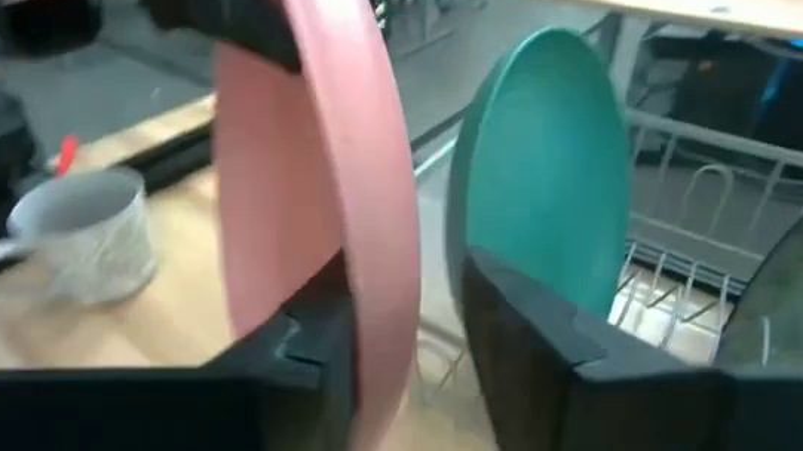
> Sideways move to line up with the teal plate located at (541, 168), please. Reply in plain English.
103 mm right or so.
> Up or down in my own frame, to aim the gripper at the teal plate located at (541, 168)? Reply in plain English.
In the gripper's own frame, pointing straight at the teal plate located at (541, 168) requires the gripper to move down.
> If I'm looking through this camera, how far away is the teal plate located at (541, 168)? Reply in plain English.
The camera is 354 mm from the teal plate located at (541, 168).
